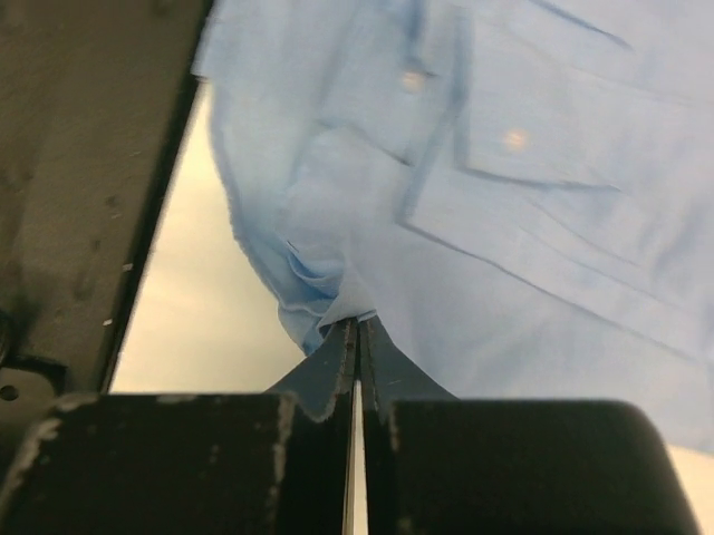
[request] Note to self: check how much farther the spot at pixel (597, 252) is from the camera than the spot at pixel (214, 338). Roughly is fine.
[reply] The gap is 4 cm.
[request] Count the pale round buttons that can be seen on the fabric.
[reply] Two pale round buttons can be seen on the fabric.
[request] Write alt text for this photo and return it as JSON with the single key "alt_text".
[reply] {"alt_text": "A dark gripper pinching the edge of a light blue garment on a pale surface"}
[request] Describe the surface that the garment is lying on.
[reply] The garment is lying on a pale, cream-coloured flat surface.
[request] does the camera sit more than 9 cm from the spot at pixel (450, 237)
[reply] yes
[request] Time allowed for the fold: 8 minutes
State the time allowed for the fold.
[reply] The time allowed for the fold is 8 minutes.
